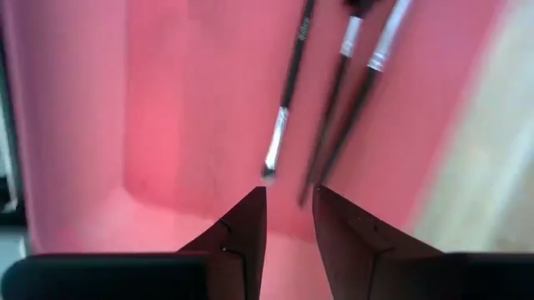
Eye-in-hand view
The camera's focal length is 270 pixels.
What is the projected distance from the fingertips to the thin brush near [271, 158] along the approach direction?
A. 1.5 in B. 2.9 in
B.
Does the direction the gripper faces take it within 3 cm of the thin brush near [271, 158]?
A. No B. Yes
B.
